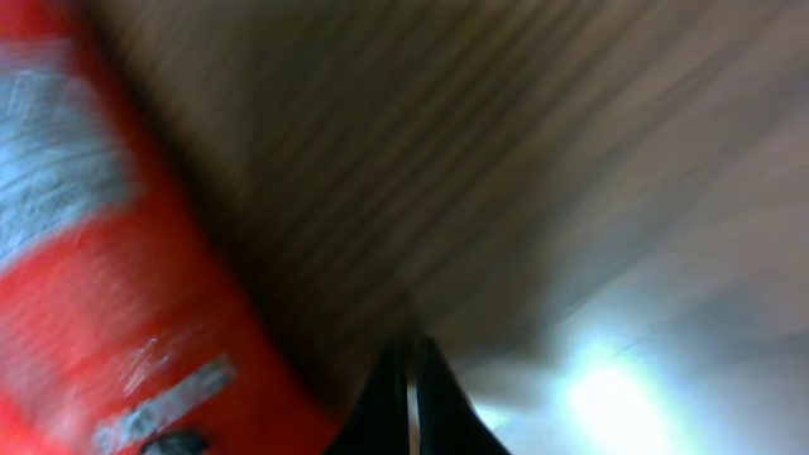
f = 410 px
Question: to point at the package how must the gripper move in left right and up down
Answer: Left 5.9 cm, up 0.2 cm

